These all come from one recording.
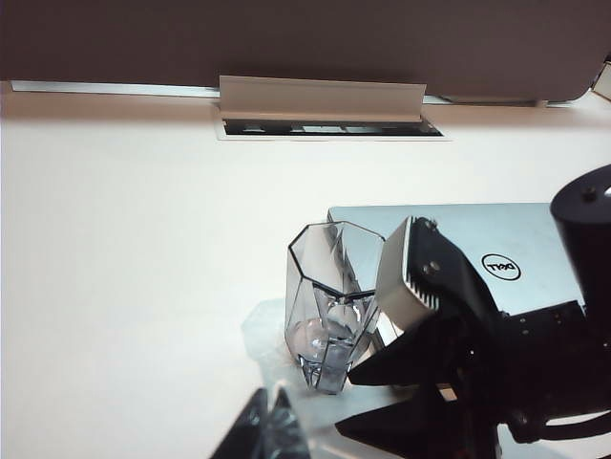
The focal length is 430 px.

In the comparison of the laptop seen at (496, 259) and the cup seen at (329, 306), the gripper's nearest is the cup.
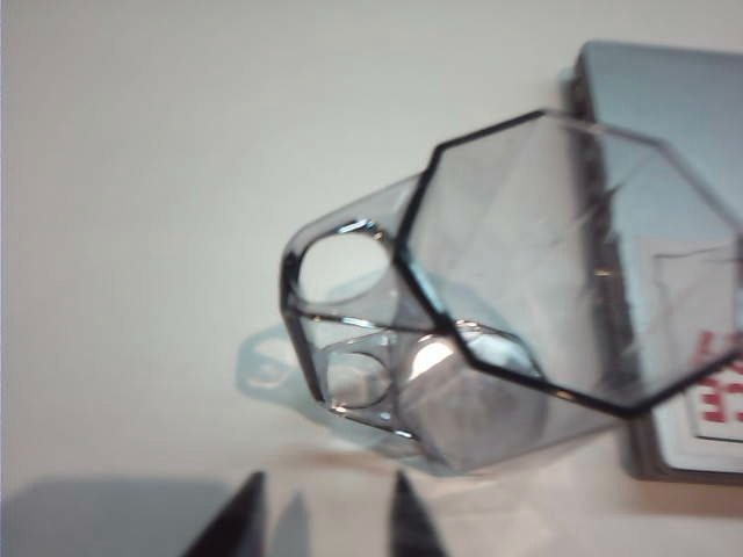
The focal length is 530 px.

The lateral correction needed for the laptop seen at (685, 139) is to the right.
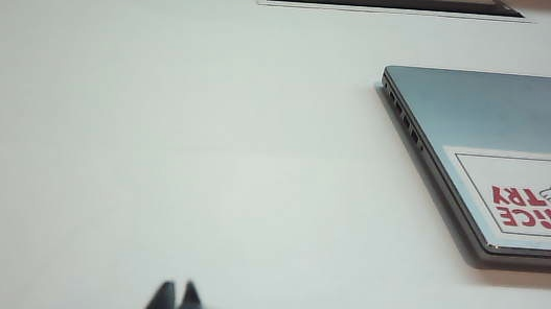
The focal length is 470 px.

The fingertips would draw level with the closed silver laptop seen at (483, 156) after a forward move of 226 mm.
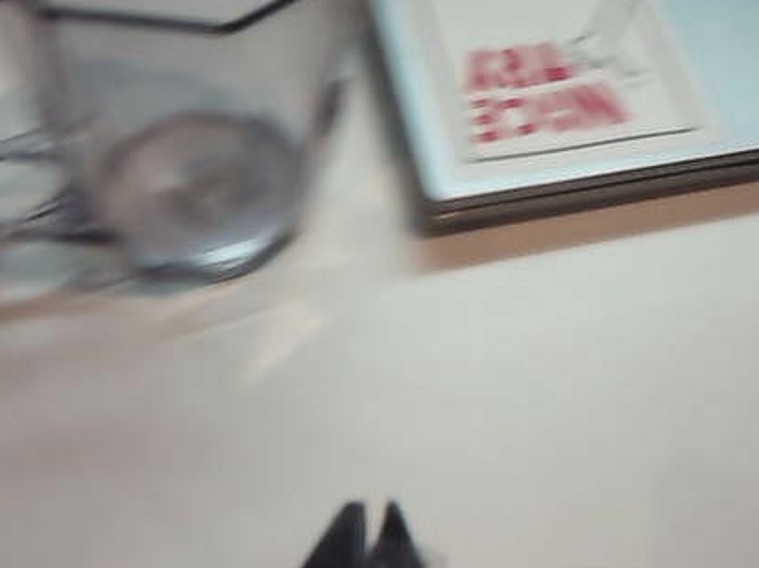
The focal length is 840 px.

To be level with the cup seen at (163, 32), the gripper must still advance 77 mm.
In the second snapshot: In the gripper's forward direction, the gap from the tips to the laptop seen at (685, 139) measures 191 mm.
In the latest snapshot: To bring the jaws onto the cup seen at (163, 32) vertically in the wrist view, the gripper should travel 34 mm up.
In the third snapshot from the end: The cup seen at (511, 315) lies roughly 146 mm from the fingertips.
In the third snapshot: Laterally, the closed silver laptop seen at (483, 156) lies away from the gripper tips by 195 mm to the right.
